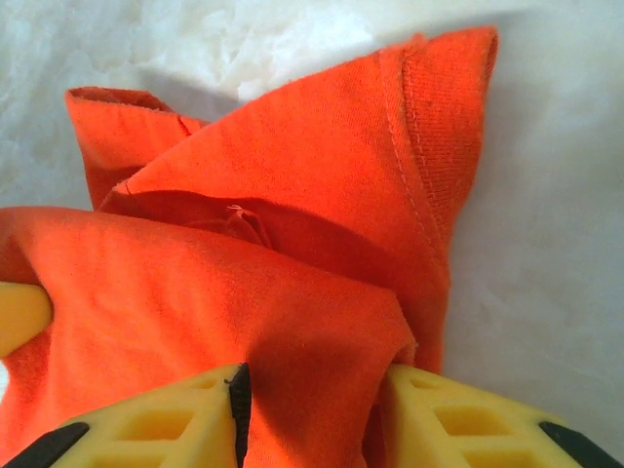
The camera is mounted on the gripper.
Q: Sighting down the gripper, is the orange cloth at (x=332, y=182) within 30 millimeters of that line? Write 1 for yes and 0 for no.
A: 0
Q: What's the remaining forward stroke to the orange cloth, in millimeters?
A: 34 millimeters
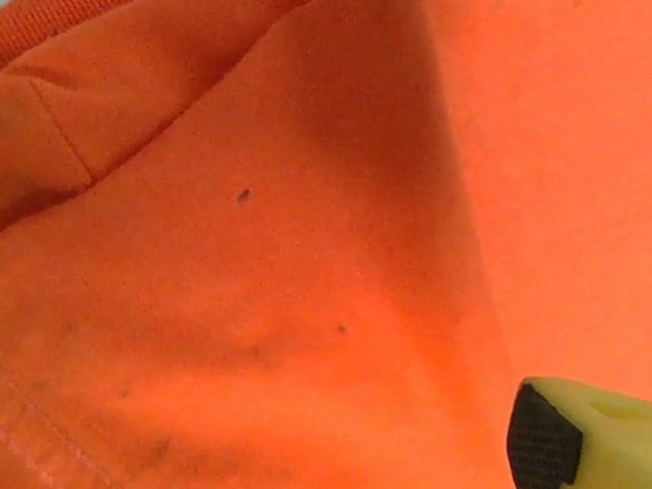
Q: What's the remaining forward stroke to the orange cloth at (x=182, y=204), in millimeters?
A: 42 millimeters
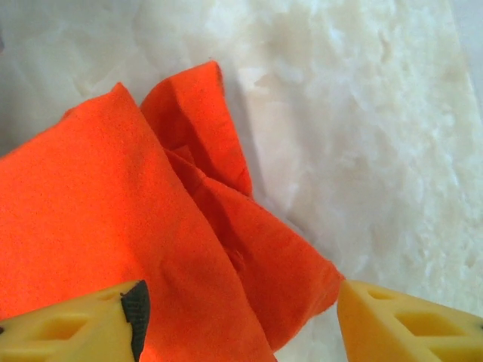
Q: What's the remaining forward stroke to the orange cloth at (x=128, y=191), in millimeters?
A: 32 millimeters
